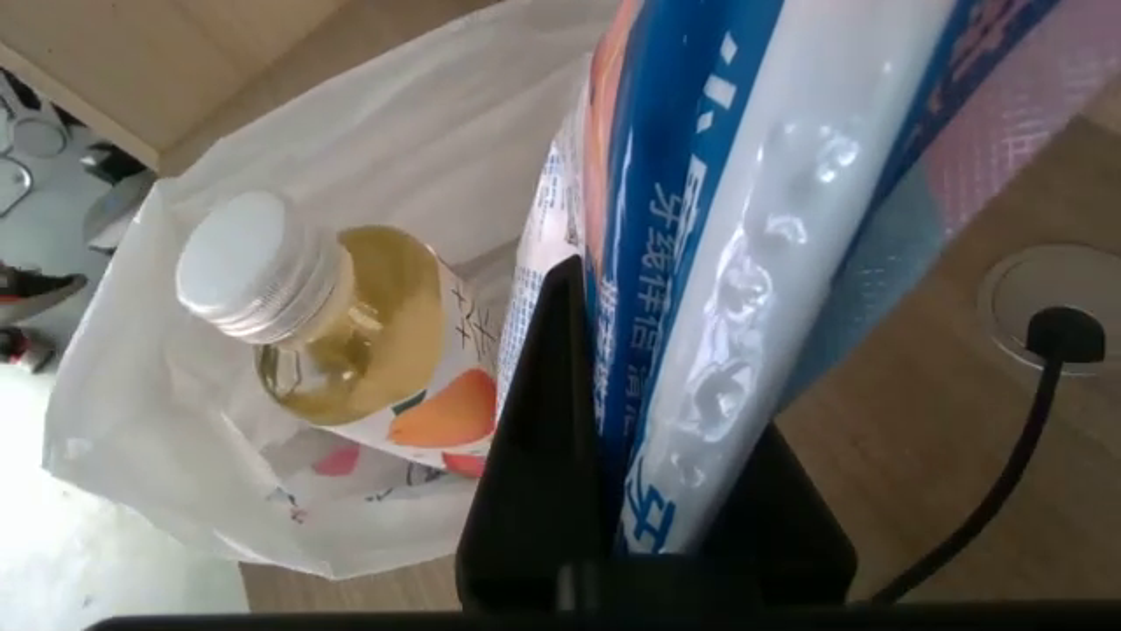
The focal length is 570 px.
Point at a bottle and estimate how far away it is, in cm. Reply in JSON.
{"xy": [363, 323], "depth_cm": 16.7}
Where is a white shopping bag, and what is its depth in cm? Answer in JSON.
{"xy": [407, 148], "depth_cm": 26.9}
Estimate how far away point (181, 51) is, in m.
0.517
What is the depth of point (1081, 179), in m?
0.244
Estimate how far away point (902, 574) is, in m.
0.204
